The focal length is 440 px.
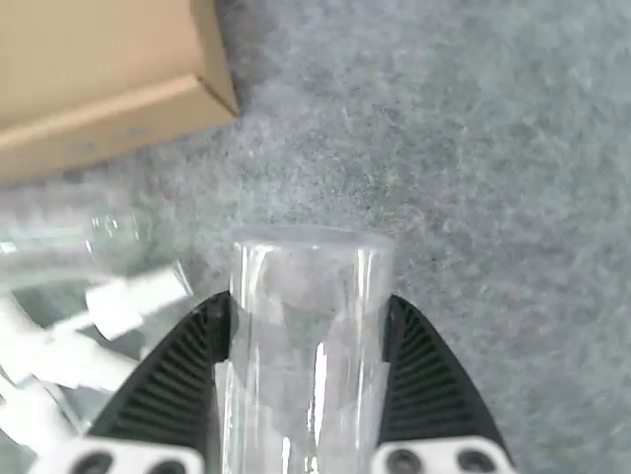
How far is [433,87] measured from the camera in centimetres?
21.9

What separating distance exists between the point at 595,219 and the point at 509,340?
70 mm

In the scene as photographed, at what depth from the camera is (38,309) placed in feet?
0.737

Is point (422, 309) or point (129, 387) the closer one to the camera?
point (129, 387)

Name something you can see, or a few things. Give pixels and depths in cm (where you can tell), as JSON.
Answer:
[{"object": "box", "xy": [100, 59], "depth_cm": 22.9}, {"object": "held bottle", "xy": [311, 286]}]

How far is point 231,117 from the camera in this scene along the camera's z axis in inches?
8.36

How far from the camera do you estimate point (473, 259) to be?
8.33 inches

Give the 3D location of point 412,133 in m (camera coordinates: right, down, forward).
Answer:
(0.043, -0.051, 0.217)

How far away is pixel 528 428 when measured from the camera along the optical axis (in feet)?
0.682

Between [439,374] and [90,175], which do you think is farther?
[90,175]

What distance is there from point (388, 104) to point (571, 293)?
0.125m

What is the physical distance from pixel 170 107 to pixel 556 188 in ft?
0.579

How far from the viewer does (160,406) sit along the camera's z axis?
0.289 feet

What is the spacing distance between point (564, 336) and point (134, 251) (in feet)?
0.690

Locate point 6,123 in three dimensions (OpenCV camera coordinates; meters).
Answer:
(-0.166, -0.059, 0.231)

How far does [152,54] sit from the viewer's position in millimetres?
227

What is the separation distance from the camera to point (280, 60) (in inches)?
8.80

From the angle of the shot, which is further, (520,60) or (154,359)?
(520,60)
